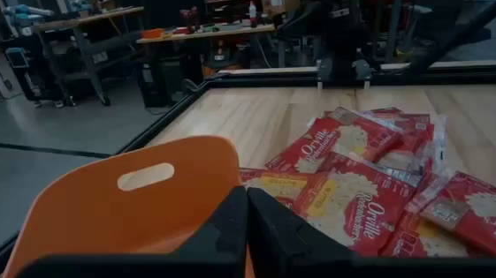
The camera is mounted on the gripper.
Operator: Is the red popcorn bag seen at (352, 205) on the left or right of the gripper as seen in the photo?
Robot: right
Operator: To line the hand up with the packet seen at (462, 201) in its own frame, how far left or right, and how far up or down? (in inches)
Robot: 9.7 in to the right, then 3.9 in down
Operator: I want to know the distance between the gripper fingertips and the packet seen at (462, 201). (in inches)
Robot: 12.5 in
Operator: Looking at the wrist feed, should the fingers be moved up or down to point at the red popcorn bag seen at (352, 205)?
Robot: down
